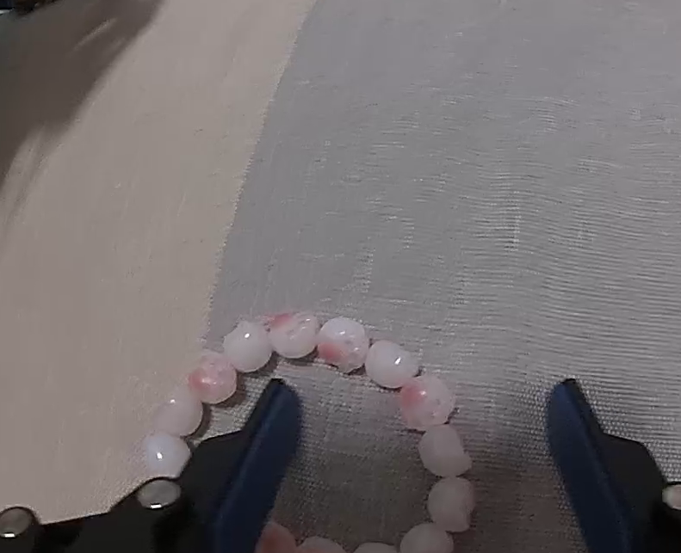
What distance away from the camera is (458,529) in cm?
10.1

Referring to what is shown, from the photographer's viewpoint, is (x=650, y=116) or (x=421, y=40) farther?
(x=421, y=40)

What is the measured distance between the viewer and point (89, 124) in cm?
16.4

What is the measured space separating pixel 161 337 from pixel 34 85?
5.12 inches

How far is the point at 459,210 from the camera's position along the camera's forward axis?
0.425 feet

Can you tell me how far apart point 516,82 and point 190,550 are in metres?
0.14

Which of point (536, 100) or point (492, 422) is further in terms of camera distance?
point (536, 100)

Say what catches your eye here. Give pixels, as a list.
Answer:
- pink-white bead bracelet (327,458)

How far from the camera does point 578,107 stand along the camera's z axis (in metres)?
0.13

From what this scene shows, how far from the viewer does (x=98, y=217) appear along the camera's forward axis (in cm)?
14.8

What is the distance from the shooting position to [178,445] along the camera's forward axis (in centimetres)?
11.7

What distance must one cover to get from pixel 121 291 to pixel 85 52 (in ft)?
0.36

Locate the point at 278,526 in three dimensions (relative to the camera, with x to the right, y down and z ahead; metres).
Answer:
(-0.015, 0.055, 0.108)

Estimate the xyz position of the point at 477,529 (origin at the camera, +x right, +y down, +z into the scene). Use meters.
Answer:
(0.028, 0.055, 0.102)

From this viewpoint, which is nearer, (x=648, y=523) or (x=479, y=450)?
(x=648, y=523)

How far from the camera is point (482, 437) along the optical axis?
0.359 feet

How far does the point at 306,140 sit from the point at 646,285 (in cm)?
9.9

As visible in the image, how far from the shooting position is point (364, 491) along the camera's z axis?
109 mm
